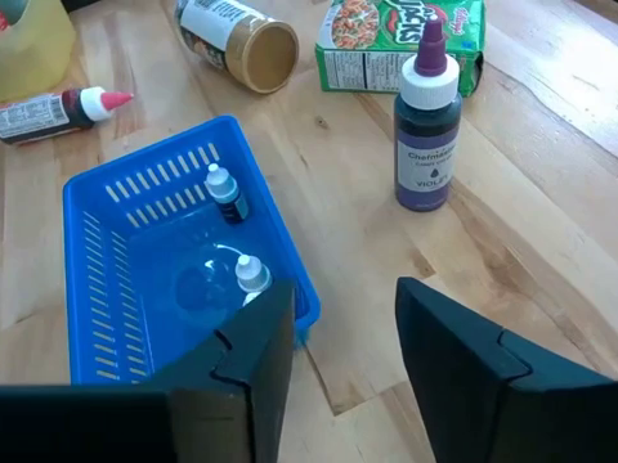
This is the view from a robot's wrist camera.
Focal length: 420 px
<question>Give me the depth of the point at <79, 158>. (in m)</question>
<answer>0.358</answer>
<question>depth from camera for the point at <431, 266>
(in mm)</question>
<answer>246</answer>
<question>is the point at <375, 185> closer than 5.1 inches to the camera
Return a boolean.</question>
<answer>False</answer>
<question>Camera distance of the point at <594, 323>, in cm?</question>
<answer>21.2</answer>
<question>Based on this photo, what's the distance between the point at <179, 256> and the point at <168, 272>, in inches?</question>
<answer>0.5</answer>
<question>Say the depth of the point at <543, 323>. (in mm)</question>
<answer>216</answer>
